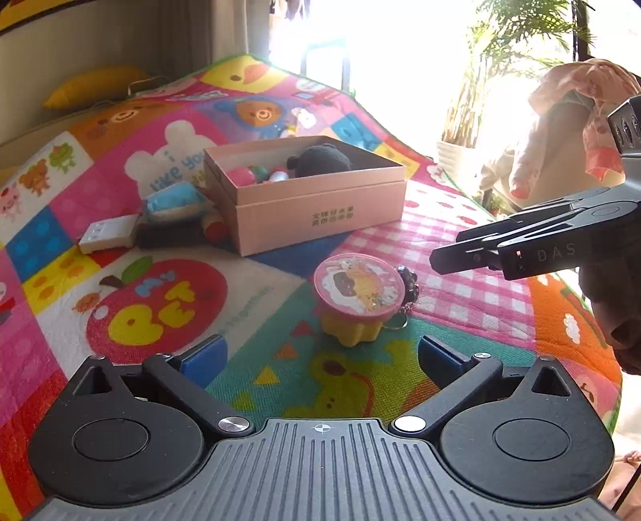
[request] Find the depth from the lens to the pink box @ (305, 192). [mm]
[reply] I'd estimate 272 mm.
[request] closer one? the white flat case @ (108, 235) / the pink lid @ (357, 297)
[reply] The pink lid.
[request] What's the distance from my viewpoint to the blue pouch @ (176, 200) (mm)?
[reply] Its depth is about 279 mm.
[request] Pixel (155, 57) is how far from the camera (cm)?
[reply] About 87.9 cm from the camera.
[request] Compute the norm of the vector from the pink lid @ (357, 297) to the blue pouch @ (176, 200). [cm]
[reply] About 21.9 cm.
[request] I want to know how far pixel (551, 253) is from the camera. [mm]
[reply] 110 mm from the camera.
